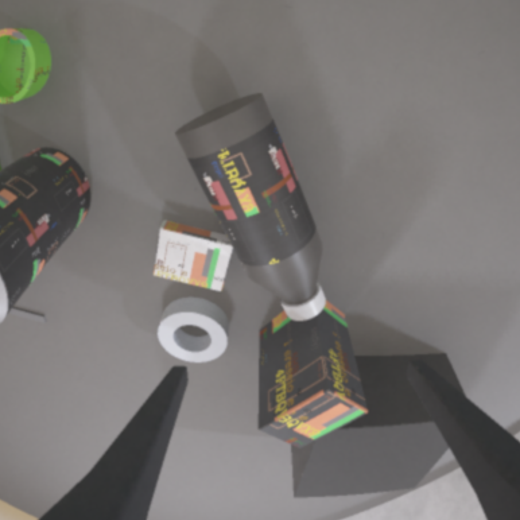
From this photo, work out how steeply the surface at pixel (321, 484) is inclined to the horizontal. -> 0 degrees
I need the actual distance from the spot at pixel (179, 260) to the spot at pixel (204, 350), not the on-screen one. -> 87 millimetres
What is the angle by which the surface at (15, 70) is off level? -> 0 degrees
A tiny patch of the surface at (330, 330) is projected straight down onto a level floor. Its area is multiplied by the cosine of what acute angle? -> 90 degrees
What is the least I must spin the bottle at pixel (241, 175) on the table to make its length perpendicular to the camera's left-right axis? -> 23 degrees
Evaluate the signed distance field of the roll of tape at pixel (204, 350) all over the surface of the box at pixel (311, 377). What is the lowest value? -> 26 millimetres
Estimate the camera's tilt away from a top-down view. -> 33 degrees
